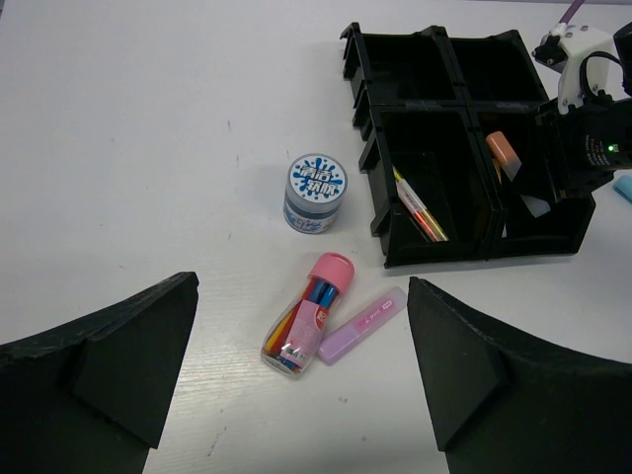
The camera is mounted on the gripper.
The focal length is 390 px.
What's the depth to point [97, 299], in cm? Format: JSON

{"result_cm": 39.3}

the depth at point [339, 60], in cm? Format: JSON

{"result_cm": 57.7}

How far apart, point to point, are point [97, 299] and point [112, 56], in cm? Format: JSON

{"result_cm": 34.1}

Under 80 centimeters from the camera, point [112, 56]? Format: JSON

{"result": true}

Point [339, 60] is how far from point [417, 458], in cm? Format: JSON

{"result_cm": 52.5}

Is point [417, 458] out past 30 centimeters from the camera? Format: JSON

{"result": true}

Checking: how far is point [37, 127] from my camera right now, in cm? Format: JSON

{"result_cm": 46.4}

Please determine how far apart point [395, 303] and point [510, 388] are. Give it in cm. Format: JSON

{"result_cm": 35.6}

